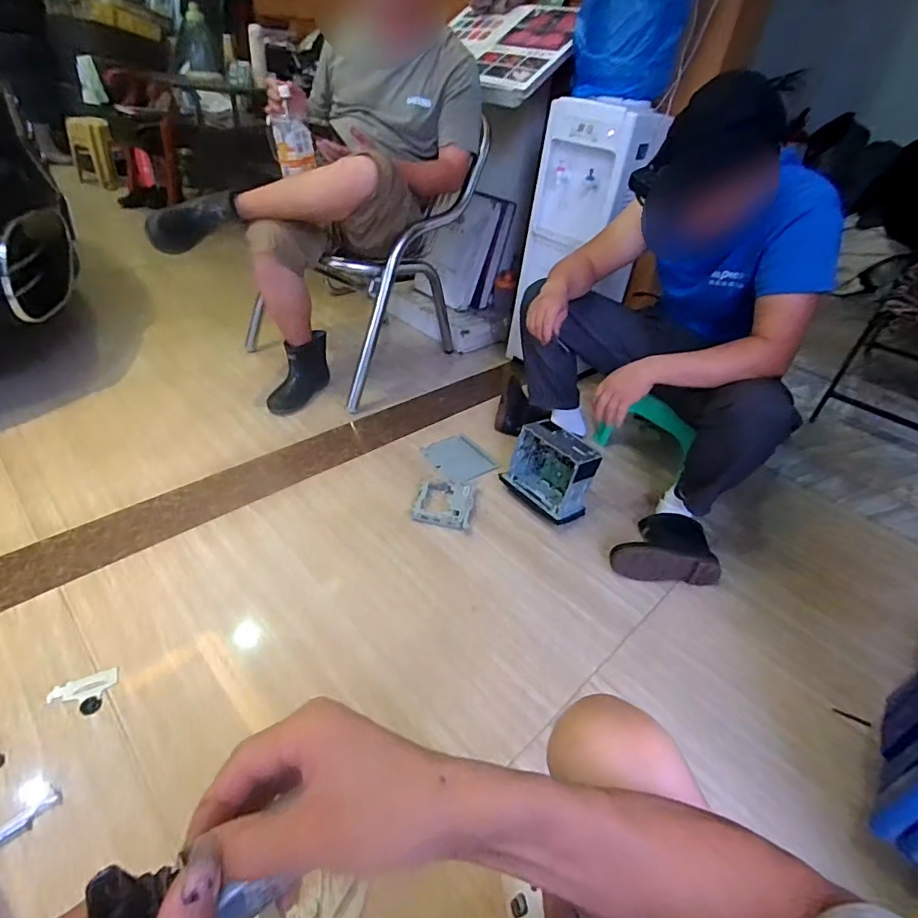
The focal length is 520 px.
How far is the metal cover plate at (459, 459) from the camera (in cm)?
140.9
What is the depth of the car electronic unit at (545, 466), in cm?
128.3
